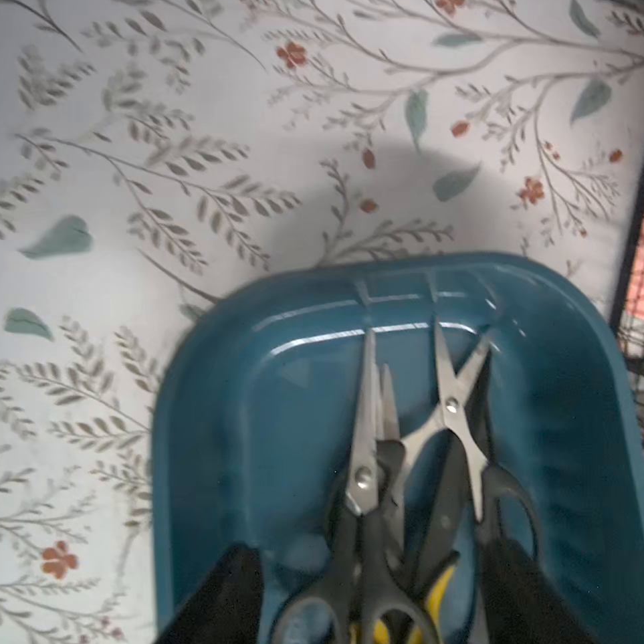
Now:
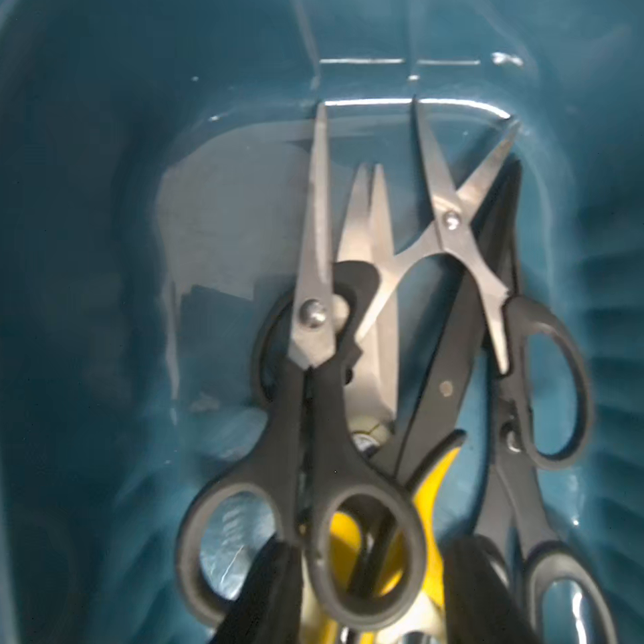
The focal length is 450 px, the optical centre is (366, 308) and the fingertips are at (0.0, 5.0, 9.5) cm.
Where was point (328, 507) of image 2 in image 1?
[373, 619]
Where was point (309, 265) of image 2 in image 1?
[361, 444]
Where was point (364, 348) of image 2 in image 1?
[396, 501]
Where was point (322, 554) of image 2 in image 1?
out of view
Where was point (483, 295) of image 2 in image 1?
[469, 462]
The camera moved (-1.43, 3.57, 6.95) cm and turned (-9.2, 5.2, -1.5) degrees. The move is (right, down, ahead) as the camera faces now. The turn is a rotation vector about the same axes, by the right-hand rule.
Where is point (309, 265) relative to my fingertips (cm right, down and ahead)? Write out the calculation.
In image 1: (361, 444)
Lens distortion: small, but non-square pixels can throw off triangulation
Depth ≈ 12.7 cm
Right of the camera = (x − centre x) × depth ÷ focal length = (309 − 366) × 12.7 ÷ 450 = -1.6 cm
Down from the camera = (y − centre y) × depth ÷ focal length = (265 − 308) × 12.7 ÷ 450 = -1.2 cm
Offset = (right, down, depth) − fingertips = (-1.6, -1.2, 12.7) − (0.0, 5.0, 9.5) = (-1.6, -6.2, 3.2) cm
Is that point where the fingertips would close? no
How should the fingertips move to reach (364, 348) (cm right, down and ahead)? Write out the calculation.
In image 1: (396, 501)
Lens distortion: small, but non-square pixels can throw off triangulation
Depth ≈ 13.7 cm
Right of the camera = (x − centre x) × depth ÷ focal length = (364 − 366) × 13.7 ÷ 450 = -0.1 cm
Down from the camera = (y − centre y) × depth ÷ focal length = (348 − 308) × 13.7 ÷ 450 = 1.2 cm
Offset = (right, down, depth) − fingertips = (-0.1, 1.2, 13.7) − (0.0, 5.0, 9.5) = (-0.1, -3.8, 4.2) cm
Is that point where the fingertips would close? no
